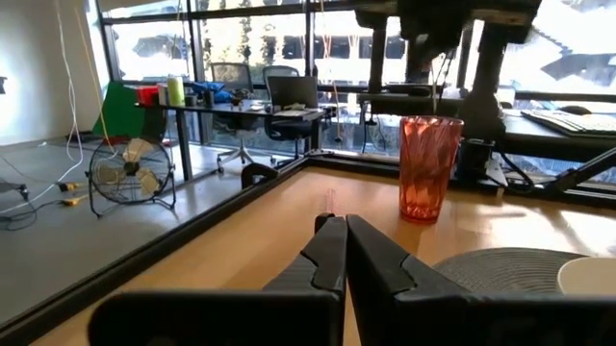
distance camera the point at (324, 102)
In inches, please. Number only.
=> 133.1
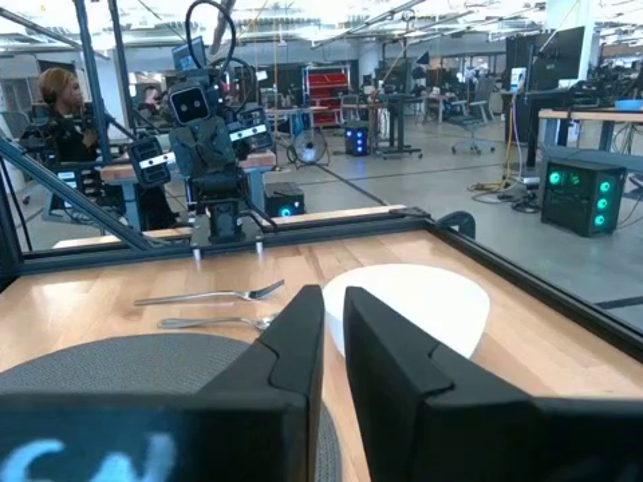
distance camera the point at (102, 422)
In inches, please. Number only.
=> 1.3
